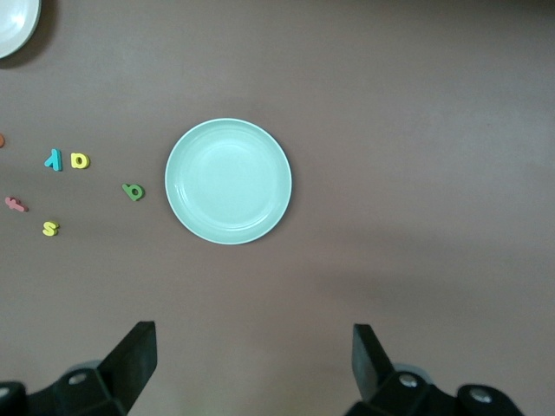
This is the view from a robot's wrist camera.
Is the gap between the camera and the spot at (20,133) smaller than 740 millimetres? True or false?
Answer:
True.
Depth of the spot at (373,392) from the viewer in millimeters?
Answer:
116 millimetres.
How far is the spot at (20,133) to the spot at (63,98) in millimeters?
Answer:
94 millimetres.
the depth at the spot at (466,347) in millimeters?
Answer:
608 millimetres.
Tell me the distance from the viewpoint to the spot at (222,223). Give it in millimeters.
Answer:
559 millimetres.
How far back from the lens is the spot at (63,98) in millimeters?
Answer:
526 millimetres.
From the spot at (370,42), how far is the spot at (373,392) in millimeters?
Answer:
516 millimetres.
